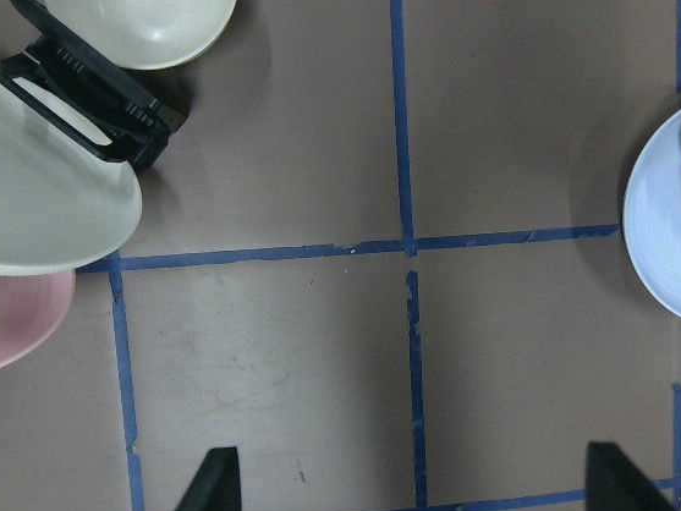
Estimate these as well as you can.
Need depth of the spot at pixel column 339, row 500 from the camera.
(A) 49.7 cm (B) 27.4 cm
(A)
Given 64 cm, is the spot at pixel column 69, row 11 nearer the camera than that?
(A) No (B) Yes
(B)
How much distance separates the camera from the spot at pixel column 589, row 194?
(A) 48.1 cm (B) 144.9 cm (C) 83.5 cm (D) 27.7 cm
(A)
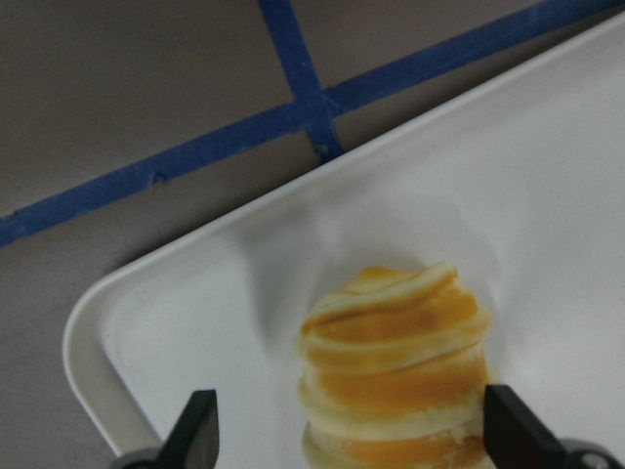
Need depth of the spot at pixel column 369, row 63 from the camera.
(A) 28.2 cm (B) 15.3 cm (C) 51.9 cm (D) 95.5 cm
(B)
Given 11 cm, is the spot at pixel column 430, row 429 nearer the camera than that?
(A) No (B) Yes
(A)
How much distance separates the camera from the spot at pixel column 369, row 50?
(A) 15.3 cm (B) 45.4 cm (C) 26.3 cm
(A)
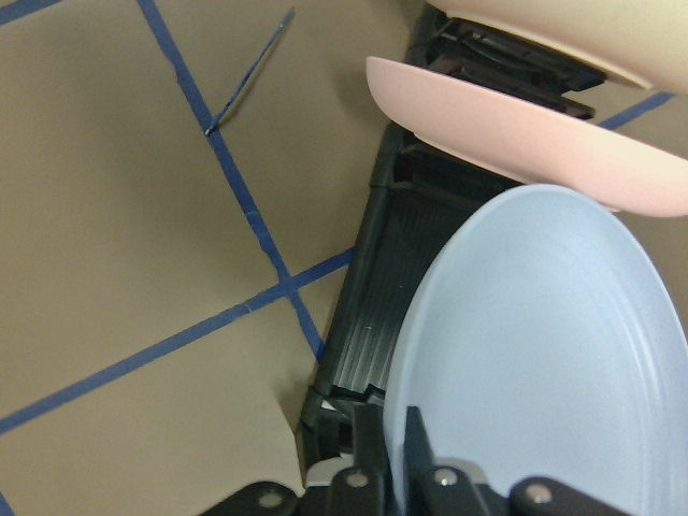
Need depth of the spot at pixel column 42, row 289 from the camera.
(A) 32.4 cm (B) 18.7 cm (C) 6.2 cm (D) 10.8 cm
(A)
Given 78 cm, is the spot at pixel column 320, row 439 nearer the camera than that?
(A) Yes (B) No
(A)
How much distance separates the camera from the spot at pixel column 659, row 73?
(A) 82.7 cm (B) 22.2 cm (C) 42.9 cm
(B)
